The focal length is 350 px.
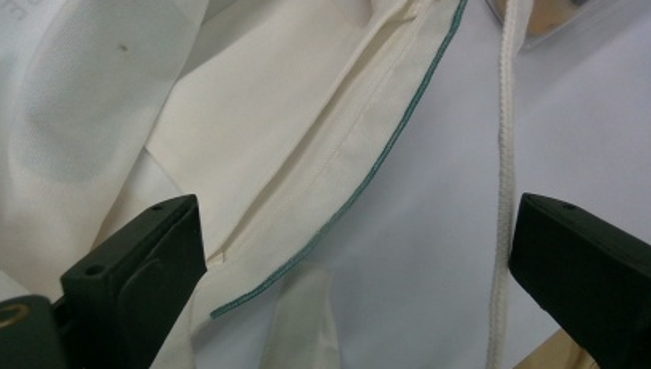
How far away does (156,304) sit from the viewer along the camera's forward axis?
7.1cm

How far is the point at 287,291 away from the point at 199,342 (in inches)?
2.49

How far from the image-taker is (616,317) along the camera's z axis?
0.065 meters

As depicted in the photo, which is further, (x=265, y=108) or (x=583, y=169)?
(x=583, y=169)

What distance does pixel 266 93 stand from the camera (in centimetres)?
22.1

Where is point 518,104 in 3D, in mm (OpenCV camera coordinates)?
(135, -56, 243)

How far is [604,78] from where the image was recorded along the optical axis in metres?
0.253

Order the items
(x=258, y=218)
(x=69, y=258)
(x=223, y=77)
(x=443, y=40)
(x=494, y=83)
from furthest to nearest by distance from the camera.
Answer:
1. (x=494, y=83)
2. (x=223, y=77)
3. (x=69, y=258)
4. (x=258, y=218)
5. (x=443, y=40)

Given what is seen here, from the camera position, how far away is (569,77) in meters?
0.250

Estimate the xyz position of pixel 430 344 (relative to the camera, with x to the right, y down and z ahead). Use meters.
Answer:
(0.067, 0.102, 0.219)

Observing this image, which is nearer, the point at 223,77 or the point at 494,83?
the point at 223,77

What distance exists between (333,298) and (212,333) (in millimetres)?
75

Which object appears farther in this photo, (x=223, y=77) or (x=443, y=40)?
(x=223, y=77)

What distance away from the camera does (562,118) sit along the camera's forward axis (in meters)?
0.246

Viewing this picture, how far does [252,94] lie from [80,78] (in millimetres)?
91

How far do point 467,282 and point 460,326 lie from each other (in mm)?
29

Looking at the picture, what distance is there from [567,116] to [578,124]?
0.010 m

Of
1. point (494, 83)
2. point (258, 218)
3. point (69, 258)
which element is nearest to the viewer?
point (258, 218)

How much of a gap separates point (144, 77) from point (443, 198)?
19.7 centimetres

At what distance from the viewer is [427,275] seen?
223 millimetres

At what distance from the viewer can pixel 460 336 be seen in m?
0.222

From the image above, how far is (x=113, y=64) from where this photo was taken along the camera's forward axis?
0.176 m

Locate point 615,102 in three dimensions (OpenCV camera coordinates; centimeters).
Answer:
(21.2, -6.0, 25.2)
